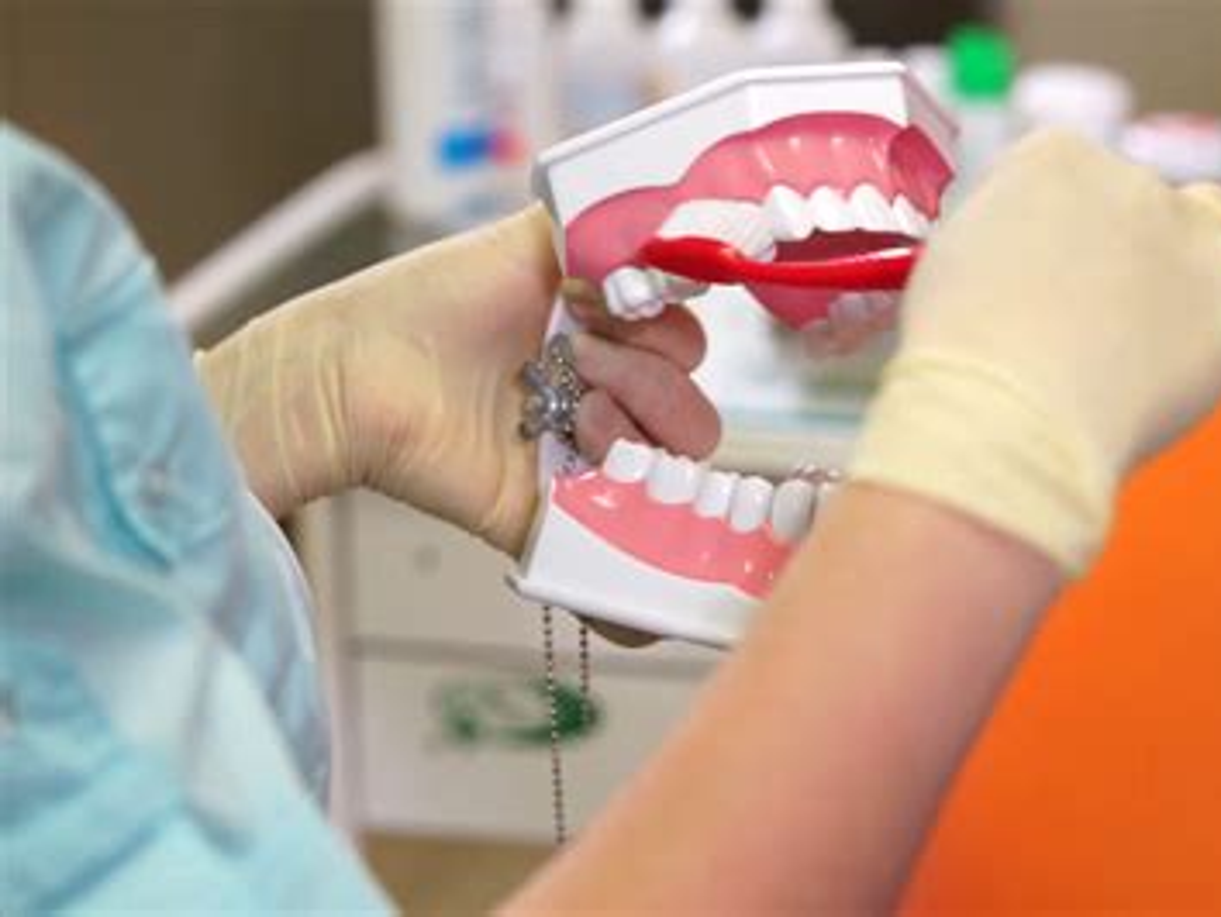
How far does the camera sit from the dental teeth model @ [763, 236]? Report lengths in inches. 38.5 in
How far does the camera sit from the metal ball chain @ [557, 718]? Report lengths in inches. 43.0 in
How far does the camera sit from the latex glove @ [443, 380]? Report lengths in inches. 40.4 in
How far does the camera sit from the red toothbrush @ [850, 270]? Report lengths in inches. 36.9 in
